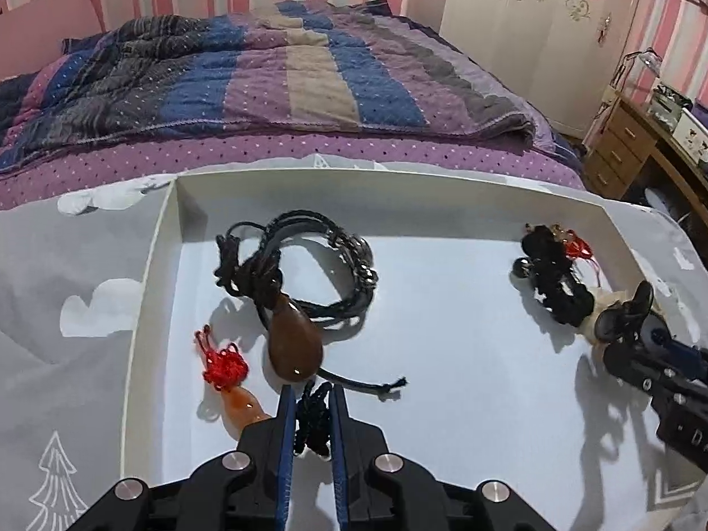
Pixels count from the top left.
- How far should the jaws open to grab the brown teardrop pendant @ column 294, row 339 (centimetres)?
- Around 2.3 cm.
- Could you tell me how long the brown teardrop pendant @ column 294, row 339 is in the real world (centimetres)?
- Around 3.4 cm.
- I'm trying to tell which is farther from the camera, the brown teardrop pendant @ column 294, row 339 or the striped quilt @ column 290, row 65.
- The striped quilt.
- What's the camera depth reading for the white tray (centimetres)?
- Around 15.7 cm.
